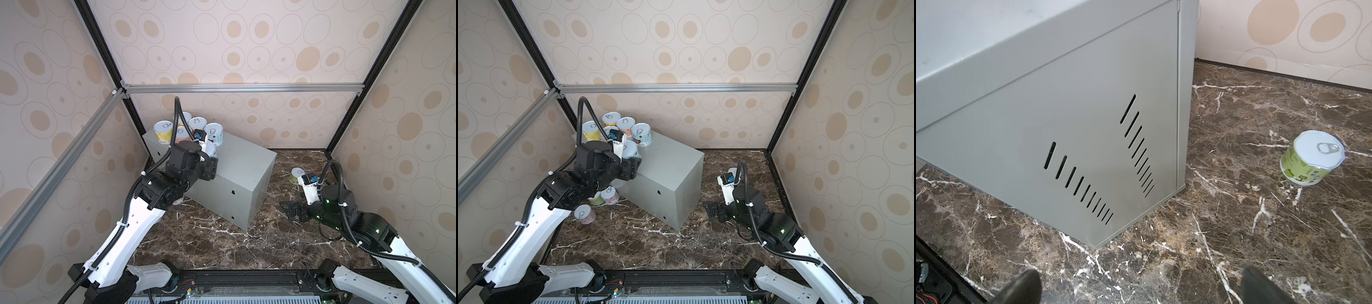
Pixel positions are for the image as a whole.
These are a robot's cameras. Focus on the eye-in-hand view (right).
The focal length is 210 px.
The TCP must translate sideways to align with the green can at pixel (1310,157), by 295 millimetres to the right.
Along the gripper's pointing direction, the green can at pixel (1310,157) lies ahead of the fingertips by 252 millimetres.
